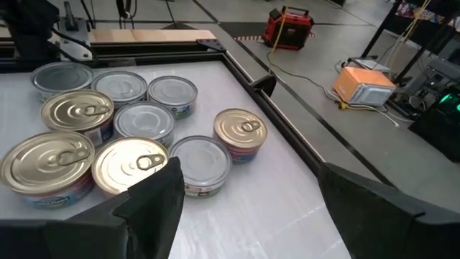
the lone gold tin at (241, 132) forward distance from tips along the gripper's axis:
24.0 centimetres.
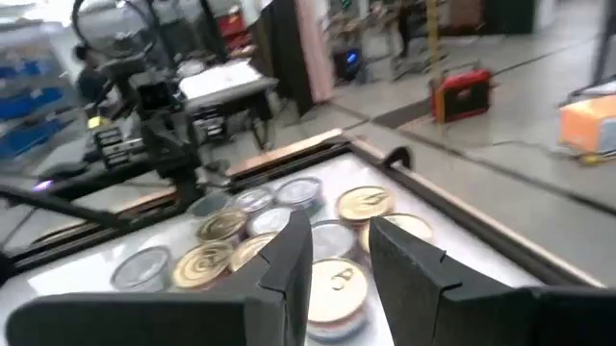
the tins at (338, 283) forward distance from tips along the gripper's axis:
18.6 centimetres.
